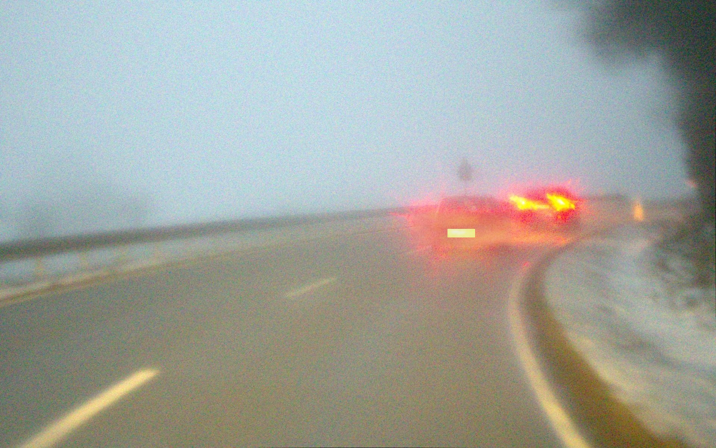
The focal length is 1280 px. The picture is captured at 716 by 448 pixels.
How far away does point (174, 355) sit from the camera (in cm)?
1187

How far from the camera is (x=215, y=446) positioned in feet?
26.0

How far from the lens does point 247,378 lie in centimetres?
1052

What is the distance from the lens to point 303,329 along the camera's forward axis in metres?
14.4

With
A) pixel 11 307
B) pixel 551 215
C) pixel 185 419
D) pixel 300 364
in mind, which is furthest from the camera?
pixel 551 215

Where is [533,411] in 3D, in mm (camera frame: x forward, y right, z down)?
(9276, 1293, 1384)

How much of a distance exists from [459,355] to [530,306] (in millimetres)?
5509

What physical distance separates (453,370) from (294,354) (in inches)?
65.3

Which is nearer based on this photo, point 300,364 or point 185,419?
point 185,419

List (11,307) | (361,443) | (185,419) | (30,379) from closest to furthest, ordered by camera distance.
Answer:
(361,443)
(185,419)
(30,379)
(11,307)

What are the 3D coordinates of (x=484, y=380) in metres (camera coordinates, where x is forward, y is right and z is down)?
(10.66, 1.07, 1.33)

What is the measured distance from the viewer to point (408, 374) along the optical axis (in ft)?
35.9

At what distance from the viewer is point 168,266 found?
2409cm

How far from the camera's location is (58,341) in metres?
12.8

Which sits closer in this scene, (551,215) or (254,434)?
(254,434)

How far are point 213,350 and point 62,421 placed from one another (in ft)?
12.9

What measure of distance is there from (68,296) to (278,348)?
269 inches

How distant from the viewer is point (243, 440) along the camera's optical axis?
8.06m

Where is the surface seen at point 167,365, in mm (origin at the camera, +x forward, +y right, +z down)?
(11200, -1650, 1271)

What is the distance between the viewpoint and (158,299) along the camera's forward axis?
17722mm

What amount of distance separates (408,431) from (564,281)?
13.4 metres

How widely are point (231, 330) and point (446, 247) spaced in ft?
54.1
